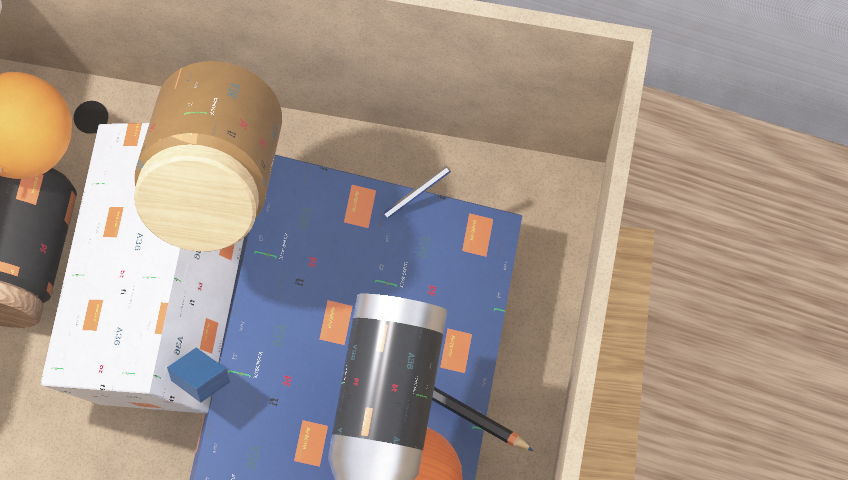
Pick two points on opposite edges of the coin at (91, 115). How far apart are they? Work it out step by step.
Actual size ≈ 2.4 cm
Endpoints: (78, 127), (103, 105)
Apparent size = √((103 − 78)² + (127 − 105)²) = 33 px
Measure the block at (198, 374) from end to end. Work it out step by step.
Actual size ≈ 2.8 cm
Endpoints: (180, 387), (216, 362)
Apparent size = √((216 − 180)² + (387 − 362)²) = 44 px
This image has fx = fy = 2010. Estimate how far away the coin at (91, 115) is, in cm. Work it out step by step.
Depth = focal length × actual size ÷ apparent size = 2010 × 2.4 ÷ 33 = 146.2 cm
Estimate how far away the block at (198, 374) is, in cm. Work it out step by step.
Depth = focal length × actual size ÷ apparent size = 2010 × 2.8 ÷ 44 = 127.9 cm
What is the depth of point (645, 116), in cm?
147.8
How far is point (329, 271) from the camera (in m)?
1.36
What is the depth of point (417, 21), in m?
1.29
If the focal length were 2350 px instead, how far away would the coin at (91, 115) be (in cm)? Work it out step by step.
Depth = focal length × actual size ÷ apparent size = 2350 × 2.4 ÷ 33 = 170.9 cm
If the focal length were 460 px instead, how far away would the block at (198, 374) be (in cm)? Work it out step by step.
Depth = focal length × actual size ÷ apparent size = 460 × 2.8 ÷ 44 = 29.3 cm
